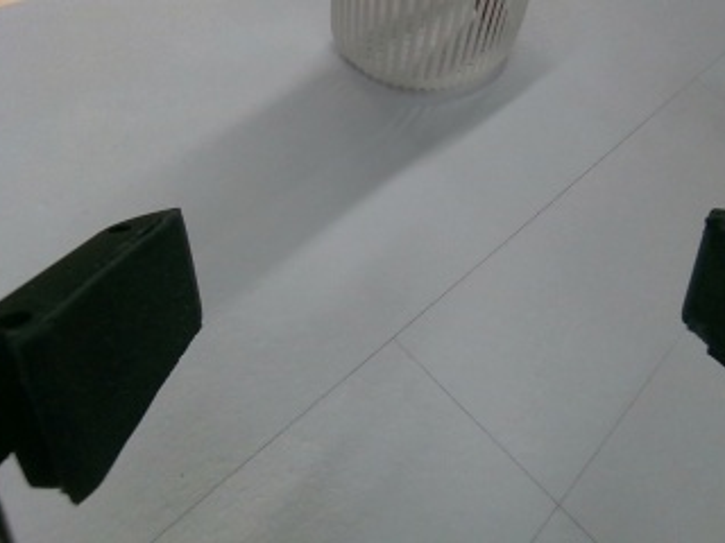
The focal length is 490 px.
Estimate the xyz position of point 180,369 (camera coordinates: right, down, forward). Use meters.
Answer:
(-0.071, 0.039, 0.201)

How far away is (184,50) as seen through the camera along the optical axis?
299 millimetres

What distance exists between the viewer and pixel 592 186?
26.9 centimetres

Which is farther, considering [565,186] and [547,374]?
[565,186]

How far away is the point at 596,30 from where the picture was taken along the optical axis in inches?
13.75

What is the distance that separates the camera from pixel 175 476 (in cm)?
18.1

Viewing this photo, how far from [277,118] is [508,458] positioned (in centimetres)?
20.8

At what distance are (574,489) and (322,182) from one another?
0.182 m

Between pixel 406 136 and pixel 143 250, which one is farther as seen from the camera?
pixel 406 136

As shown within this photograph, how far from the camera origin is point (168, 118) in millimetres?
270

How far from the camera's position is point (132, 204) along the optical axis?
0.240m

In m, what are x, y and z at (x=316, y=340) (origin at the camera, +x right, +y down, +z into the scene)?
(-0.019, 0.029, 0.212)

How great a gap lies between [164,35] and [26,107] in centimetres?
8.7

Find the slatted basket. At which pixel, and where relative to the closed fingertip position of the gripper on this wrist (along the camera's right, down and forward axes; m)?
(429, 37), offset (0.021, -0.122, 0.155)

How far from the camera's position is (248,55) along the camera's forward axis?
30.1 cm

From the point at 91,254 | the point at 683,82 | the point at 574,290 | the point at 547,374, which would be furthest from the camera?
the point at 683,82

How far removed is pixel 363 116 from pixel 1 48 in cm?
19.9

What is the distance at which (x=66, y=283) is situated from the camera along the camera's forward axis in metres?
0.066
